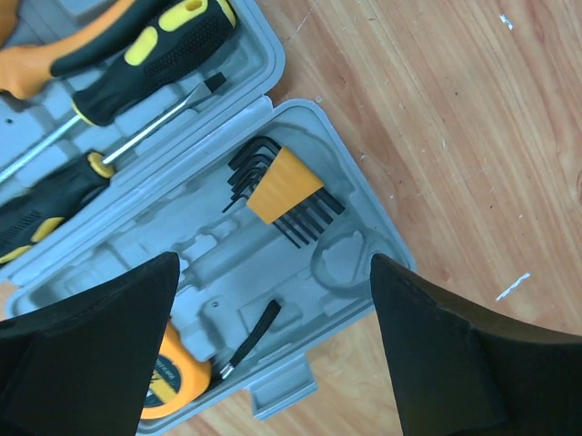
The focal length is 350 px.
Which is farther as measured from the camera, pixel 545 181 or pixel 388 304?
pixel 545 181

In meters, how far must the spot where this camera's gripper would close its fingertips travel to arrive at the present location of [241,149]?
0.066

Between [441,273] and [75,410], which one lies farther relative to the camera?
[441,273]

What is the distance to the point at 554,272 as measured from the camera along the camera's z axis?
224 millimetres

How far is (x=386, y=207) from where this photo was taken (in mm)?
206

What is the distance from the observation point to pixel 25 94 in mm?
160

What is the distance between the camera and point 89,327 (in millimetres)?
84

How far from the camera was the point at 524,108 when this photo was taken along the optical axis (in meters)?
0.192

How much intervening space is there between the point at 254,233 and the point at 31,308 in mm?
130

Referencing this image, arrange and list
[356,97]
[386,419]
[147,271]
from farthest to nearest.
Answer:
[386,419], [356,97], [147,271]

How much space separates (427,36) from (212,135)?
121 mm

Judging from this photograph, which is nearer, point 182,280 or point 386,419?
point 182,280

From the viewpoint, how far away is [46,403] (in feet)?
0.228

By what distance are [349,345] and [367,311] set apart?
0.048m

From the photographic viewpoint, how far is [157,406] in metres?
0.208

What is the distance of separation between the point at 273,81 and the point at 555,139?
0.537ft

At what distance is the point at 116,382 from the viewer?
0.318ft

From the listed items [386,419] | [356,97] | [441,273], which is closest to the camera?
[356,97]

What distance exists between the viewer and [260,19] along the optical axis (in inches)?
6.01

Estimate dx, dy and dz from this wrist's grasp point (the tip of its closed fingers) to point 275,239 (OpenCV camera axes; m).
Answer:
(0.000, -0.007, 0.042)

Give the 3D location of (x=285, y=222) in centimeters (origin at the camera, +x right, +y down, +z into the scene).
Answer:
(-0.2, 0.3, 18.6)

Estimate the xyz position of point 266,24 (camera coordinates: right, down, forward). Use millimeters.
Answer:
(-9, -84, 154)

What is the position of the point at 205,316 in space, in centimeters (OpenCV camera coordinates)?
(-4.8, 5.9, 20.5)

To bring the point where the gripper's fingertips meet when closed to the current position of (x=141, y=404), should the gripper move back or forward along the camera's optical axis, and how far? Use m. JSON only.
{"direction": "back", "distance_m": 0.036}

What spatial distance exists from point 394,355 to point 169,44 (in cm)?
15.2

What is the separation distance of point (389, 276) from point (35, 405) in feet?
0.338

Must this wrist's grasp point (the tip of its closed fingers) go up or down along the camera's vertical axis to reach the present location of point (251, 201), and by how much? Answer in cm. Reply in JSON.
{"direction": "up", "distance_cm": 2.7}
